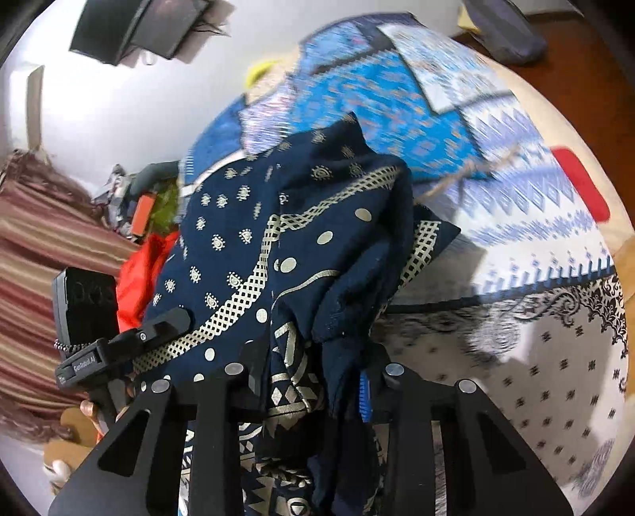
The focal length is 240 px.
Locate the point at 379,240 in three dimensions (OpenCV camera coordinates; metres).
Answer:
(0.028, -0.009, 0.097)

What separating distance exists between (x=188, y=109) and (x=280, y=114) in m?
1.153

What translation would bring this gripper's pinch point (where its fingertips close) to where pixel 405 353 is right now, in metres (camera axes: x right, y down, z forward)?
(0.065, 0.027, 0.024)

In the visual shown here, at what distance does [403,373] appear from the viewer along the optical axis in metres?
0.072

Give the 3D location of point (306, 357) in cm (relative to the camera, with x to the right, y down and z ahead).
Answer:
(-0.1, 3.2, 7.9)

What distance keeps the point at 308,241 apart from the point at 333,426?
71 millimetres

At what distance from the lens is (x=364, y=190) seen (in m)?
0.108

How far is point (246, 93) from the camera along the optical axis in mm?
525

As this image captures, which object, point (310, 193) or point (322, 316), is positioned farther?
point (310, 193)

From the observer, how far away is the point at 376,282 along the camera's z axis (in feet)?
0.300

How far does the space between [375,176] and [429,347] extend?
0.115 meters

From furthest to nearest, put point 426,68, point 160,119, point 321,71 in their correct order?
1. point 160,119
2. point 321,71
3. point 426,68

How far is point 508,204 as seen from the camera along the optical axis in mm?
149

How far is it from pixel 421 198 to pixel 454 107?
14.3 centimetres

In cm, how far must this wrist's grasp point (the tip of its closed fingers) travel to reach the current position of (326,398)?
5.4

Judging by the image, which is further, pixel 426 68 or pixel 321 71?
pixel 321 71

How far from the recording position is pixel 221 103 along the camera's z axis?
1.123 metres

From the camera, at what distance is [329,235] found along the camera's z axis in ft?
0.314

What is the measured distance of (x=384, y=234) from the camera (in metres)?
0.100

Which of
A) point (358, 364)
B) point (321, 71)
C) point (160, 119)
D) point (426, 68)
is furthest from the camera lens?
point (160, 119)

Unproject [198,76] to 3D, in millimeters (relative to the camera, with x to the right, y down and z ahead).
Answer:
(-602, -1000, 930)

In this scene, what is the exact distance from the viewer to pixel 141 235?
1.511m

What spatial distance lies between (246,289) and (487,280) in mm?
159

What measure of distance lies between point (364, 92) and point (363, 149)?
209 mm

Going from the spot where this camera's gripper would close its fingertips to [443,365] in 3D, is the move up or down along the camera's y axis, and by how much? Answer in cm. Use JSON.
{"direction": "down", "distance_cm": 3.1}

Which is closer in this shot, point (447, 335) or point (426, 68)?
point (447, 335)

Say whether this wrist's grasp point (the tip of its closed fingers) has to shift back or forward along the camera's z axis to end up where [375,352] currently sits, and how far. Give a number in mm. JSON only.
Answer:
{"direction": "back", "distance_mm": 44}
